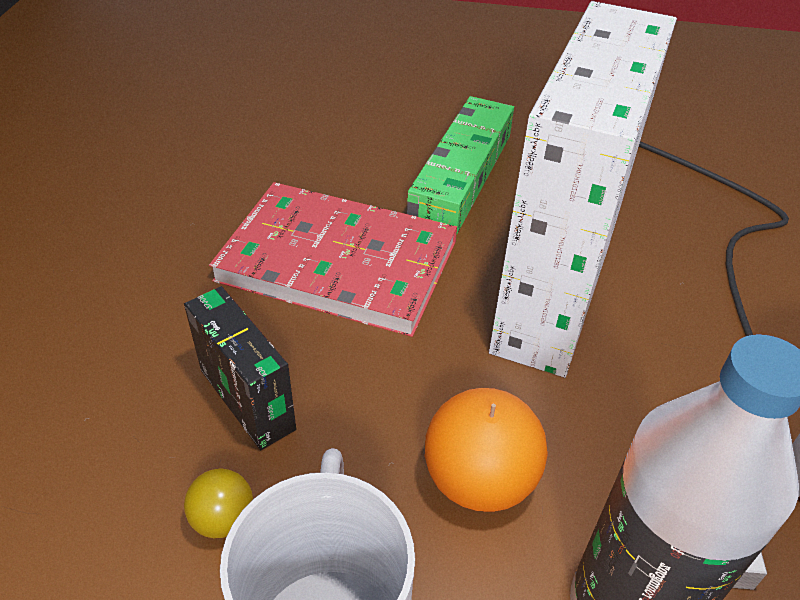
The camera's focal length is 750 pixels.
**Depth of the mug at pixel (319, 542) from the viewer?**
41.3 centimeters

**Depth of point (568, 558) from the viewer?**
45.3 centimeters

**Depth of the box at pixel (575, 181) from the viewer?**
43.6 centimeters

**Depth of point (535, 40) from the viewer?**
91.7 centimeters

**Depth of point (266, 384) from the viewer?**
46.0 centimeters

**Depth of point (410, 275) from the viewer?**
59.6 centimeters

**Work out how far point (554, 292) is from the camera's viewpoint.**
49.9 centimeters

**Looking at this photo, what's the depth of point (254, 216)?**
64.2 centimeters

